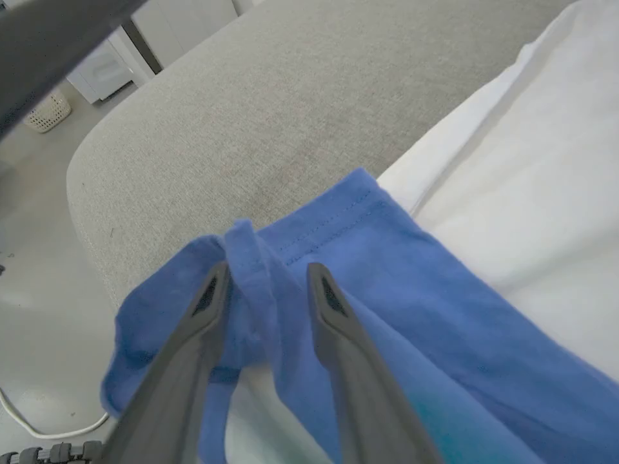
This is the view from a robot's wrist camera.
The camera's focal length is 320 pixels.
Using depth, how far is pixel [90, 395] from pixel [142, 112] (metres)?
Around 0.582 m.
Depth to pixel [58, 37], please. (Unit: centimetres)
Around 8.9 cm.
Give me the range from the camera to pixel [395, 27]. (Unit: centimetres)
Approximately 27.8 cm.
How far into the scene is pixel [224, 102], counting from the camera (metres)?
About 0.279 m.
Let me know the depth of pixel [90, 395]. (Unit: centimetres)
Close to 57.4 cm.
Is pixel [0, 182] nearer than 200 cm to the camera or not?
yes
